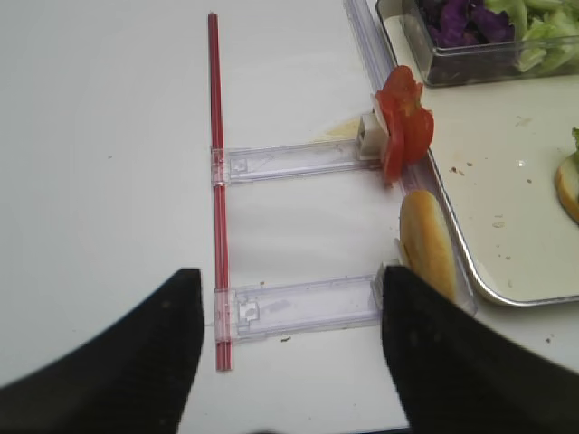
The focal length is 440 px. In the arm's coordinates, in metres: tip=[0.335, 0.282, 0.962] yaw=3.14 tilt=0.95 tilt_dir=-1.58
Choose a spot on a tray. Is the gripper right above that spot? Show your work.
Tray: pixel (501, 142)
Spot straight below the gripper: (289, 408)
Offset right in the image ≈ 0.197 m
Offset up in the image ≈ 0.218 m
Image right, in the arm's axes = (cos(yaw), sin(yaw)) = (cos(3.14), sin(3.14)) = (-1.000, 0.002)
Image up, in the arm's axes = (-sin(yaw), cos(yaw)) = (-0.002, -1.000)
Move = offset right × image right + offset up × image up = 0.197 × (-1.000, 0.002) + 0.218 × (-0.002, -1.000) = (-0.197, -0.218) m
Goal = tip + move = (0.335, 0.282) + (-0.197, -0.218) = (0.138, 0.064) m
Distance to move = √((-0.197)² + (-0.218)²) = 0.294 m
Lined up (within 0.02 m)? 0.294 ≥ 0.02, so no
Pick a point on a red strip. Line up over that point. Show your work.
Red strip: pixel (223, 354)
Spot straight below the gripper: (289, 408)
Offset right in the image ≈ -0.046 m
Offset up in the image ≈ 0.034 m
Image right, in the arm's axes = (cos(yaw), sin(yaw)) = (cos(3.14), sin(3.14)) = (-1.000, 0.002)
Image up, in the arm's axes = (-sin(yaw), cos(yaw)) = (-0.002, -1.000)
Move = offset right × image right + offset up × image up = -0.046 × (-1.000, 0.002) + 0.034 × (-0.002, -1.000) = (0.046, -0.034) m
Goal = tip + move = (0.335, 0.282) + (0.046, -0.034) = (0.381, 0.248) m
Distance to move = √(0.046² + (-0.034)²) = 0.057 m
Lined up already (within 0.02 m)? 0.057 ≥ 0.02, so no
